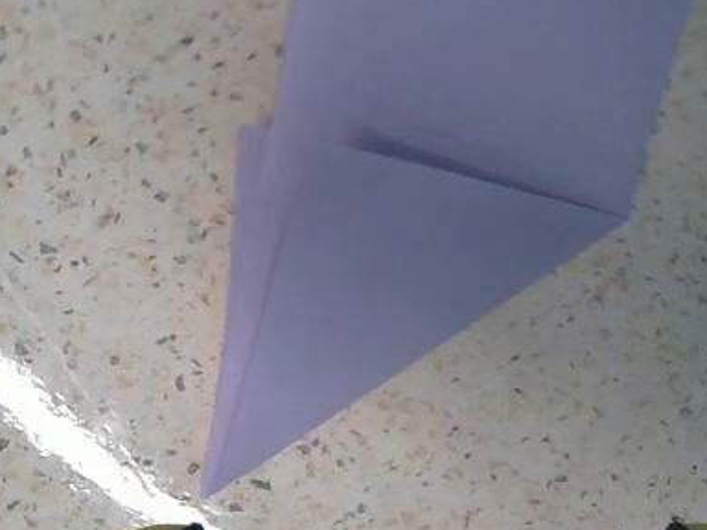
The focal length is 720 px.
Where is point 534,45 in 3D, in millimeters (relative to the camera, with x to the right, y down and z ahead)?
(47, -57, 185)

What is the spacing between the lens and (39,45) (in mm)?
179

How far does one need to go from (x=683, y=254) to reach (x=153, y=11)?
0.495 ft

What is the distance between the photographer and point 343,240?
0.187 meters

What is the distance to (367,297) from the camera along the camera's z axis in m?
0.188

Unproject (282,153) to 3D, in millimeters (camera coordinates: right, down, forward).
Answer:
(-17, -28, 184)

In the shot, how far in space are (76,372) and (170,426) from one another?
2.7 centimetres

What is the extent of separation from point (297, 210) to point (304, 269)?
1.5 cm

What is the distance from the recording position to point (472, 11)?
183 millimetres

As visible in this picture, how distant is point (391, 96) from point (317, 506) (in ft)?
0.359

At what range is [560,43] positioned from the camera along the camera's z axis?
0.185m

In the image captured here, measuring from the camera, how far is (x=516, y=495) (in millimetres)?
196

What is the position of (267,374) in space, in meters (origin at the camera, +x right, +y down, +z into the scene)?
(-0.022, 0.028, 0.189)

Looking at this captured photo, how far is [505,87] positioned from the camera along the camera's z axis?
185 millimetres

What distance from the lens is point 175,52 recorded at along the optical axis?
181 millimetres

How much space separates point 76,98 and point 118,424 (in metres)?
0.081

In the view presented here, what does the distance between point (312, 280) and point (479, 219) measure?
4.6 cm

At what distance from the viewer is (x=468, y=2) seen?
0.183 m
